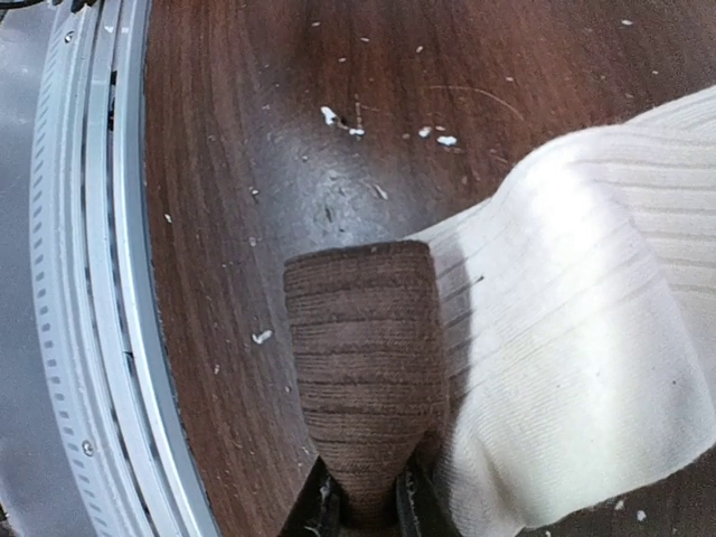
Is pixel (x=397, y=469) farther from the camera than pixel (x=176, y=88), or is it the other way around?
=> Pixel (x=176, y=88).
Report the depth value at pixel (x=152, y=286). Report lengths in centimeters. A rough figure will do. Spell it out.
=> Fourteen centimetres.
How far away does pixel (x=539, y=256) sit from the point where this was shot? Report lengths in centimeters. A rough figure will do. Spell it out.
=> Eight centimetres.
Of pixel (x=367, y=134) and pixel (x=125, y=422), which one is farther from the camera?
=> Pixel (x=125, y=422).
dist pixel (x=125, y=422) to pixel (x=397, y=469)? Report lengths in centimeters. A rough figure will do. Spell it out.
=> Fifteen centimetres.
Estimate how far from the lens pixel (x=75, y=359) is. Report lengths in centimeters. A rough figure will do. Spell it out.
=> Seventeen centimetres.
